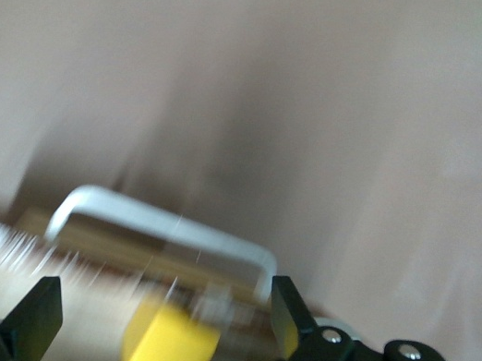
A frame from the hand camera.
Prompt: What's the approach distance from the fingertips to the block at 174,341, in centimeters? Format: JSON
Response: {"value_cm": 6.6}

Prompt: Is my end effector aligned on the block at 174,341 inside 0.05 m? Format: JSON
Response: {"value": false}

